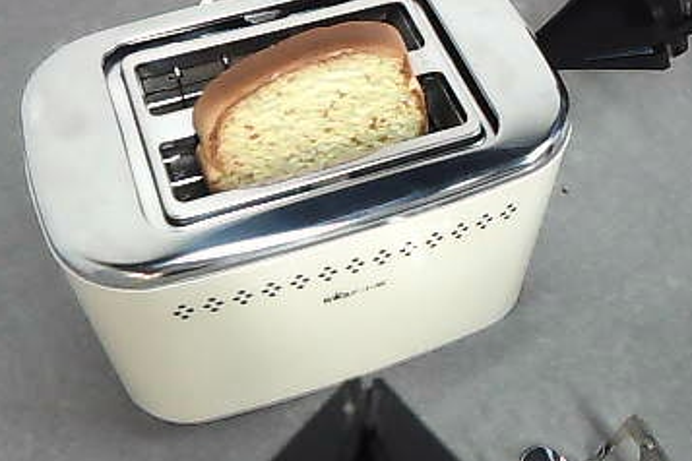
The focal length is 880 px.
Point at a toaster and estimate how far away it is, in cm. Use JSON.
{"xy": [229, 301], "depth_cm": 38.8}
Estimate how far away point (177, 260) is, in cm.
36.2
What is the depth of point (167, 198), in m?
0.375
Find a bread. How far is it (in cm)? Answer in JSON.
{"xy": [330, 93], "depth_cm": 37.9}
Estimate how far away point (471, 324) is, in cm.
51.1
